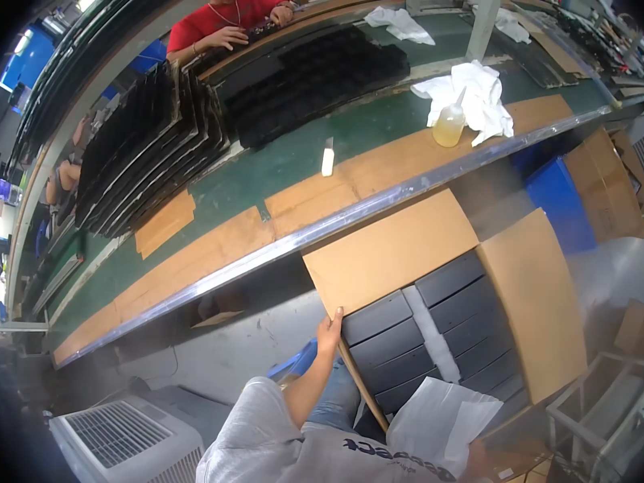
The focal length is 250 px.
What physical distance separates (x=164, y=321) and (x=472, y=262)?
1712 mm

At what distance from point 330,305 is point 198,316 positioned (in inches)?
43.10

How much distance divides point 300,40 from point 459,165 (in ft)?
2.080

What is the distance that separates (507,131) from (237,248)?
29.09 inches

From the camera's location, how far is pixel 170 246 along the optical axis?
610 mm

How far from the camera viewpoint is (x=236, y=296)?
1241 mm

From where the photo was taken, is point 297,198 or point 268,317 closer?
point 297,198

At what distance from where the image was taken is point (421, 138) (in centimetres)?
50.7

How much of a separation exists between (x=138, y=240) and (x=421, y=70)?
99.8 centimetres

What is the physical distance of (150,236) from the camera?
632 mm

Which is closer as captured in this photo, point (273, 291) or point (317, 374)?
point (317, 374)

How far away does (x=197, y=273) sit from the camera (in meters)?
0.572

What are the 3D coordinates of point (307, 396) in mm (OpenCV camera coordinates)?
(-27, 272, 374)

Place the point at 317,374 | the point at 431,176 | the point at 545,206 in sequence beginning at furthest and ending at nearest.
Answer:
the point at 545,206
the point at 431,176
the point at 317,374

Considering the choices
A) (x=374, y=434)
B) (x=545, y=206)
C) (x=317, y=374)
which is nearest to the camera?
(x=317, y=374)

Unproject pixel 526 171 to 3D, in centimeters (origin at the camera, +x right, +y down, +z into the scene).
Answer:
(113.3, -40.3, 99.0)

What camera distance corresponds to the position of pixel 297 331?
1260 mm

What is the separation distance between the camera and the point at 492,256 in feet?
1.600

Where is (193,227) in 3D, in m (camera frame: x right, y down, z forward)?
(-0.346, -0.040, 0.602)

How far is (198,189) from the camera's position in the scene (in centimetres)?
61.5

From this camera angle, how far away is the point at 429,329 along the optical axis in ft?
1.699

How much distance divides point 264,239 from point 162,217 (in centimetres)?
36.9
